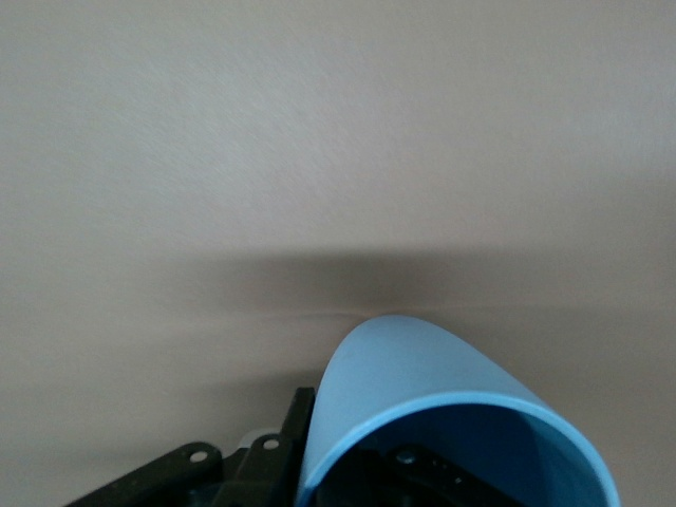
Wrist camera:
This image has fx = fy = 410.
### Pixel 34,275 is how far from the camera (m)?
0.205m

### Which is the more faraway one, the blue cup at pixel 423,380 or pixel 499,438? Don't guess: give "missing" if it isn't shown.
Pixel 499,438

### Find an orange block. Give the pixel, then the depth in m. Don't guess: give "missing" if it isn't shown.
missing

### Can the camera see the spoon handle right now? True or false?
False

